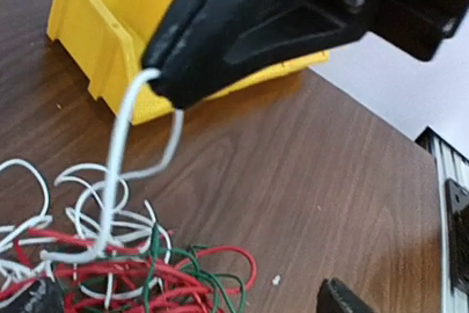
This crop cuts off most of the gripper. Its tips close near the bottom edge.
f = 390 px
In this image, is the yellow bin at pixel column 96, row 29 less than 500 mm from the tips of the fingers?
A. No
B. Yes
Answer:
B
